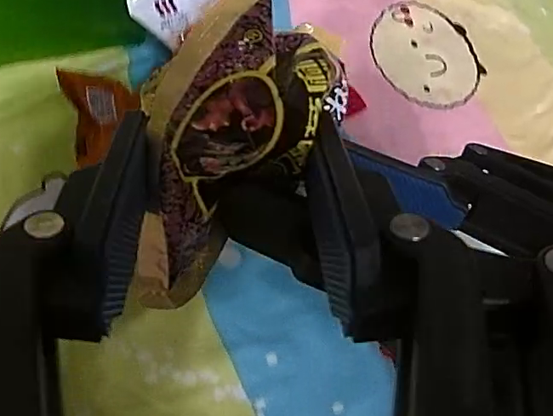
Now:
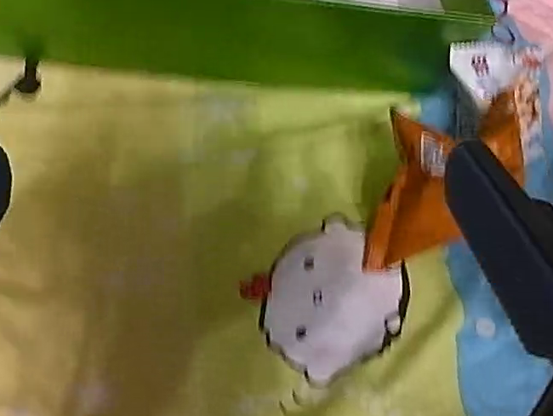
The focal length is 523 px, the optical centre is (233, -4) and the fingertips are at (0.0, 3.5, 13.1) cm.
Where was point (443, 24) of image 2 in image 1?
out of view
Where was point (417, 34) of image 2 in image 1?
out of view
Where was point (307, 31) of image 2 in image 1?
[8, 13]
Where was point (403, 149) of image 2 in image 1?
[77, 103]
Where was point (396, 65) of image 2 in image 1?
[98, 23]
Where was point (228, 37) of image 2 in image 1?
out of view
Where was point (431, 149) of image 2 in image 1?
[100, 99]
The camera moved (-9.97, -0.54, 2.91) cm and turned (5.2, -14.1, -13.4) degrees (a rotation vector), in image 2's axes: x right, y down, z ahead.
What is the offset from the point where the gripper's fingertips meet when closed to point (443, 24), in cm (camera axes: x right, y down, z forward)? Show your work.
In image 1: out of view, so can't triangulate
Depth by eye ≈ 23.2 cm
Right of the camera ≈ 9.9 cm
Down from the camera ≈ 1.3 cm
From the fingertips = (right, down, depth) − fingertips = (9.9, 1.3, 23.2) − (0.0, 3.5, 13.1) = (9.9, -2.2, 10.1) cm
Is that point where the fingertips would close? no
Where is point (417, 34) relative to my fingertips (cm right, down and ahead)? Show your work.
In image 1: out of view, so can't triangulate
Depth by eye ≈ 23.5 cm
Right of the camera ≈ 8.6 cm
Down from the camera ≈ 1.8 cm
From the fingertips = (right, down, depth) − fingertips = (8.6, 1.8, 23.5) − (0.0, 3.5, 13.1) = (8.6, -1.7, 10.4) cm
Is that point where the fingertips would close? no
